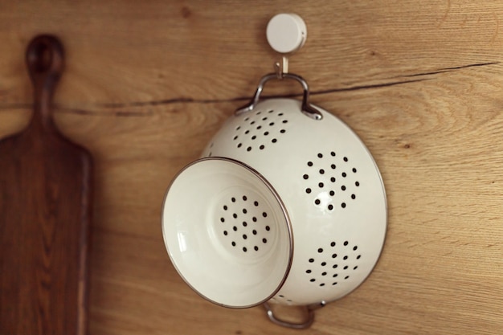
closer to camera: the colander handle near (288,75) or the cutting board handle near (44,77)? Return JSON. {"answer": "colander handle"}
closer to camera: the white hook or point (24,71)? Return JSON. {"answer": "white hook"}
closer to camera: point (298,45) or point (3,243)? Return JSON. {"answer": "point (298,45)"}
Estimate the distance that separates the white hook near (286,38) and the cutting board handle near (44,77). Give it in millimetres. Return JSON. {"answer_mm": 357}
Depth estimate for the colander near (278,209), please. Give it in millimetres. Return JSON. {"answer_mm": 851}
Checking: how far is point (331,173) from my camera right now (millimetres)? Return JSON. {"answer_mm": 865}
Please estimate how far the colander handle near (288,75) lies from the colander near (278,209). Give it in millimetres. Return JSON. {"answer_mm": 166}
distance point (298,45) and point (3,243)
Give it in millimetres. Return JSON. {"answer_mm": 479}
